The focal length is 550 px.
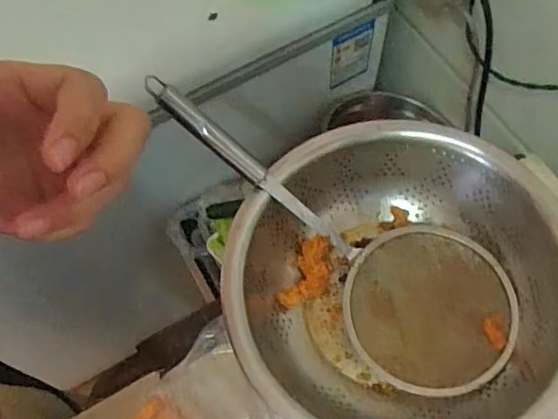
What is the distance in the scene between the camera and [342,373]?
456 millimetres

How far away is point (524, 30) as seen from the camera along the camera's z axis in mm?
661

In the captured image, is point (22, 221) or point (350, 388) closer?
point (22, 221)

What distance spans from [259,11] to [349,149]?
28.3cm

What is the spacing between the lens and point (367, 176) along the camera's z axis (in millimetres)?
496

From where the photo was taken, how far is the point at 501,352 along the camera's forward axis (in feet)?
1.43

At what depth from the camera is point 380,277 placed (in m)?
0.48

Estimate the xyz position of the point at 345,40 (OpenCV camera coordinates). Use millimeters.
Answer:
(87, -223, 722)

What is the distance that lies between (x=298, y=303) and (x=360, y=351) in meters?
0.07

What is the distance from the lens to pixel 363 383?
45.2cm

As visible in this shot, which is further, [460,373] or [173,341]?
[173,341]

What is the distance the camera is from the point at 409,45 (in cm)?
83.4

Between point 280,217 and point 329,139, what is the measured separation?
0.08 metres

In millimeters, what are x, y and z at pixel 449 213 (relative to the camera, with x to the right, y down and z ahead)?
(156, 4, 497)

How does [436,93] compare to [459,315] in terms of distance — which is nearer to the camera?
[459,315]

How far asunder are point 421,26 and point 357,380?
55.2 cm

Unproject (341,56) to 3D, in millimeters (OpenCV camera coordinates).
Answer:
(85, -209, 746)

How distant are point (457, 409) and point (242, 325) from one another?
0.18 metres

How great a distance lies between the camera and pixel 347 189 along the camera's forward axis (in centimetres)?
50.1

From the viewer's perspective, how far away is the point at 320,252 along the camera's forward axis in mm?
493

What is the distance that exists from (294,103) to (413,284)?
0.39 m

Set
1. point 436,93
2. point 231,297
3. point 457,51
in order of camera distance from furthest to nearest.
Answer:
point 436,93, point 457,51, point 231,297

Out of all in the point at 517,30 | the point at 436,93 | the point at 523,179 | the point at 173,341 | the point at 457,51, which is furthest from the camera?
the point at 436,93
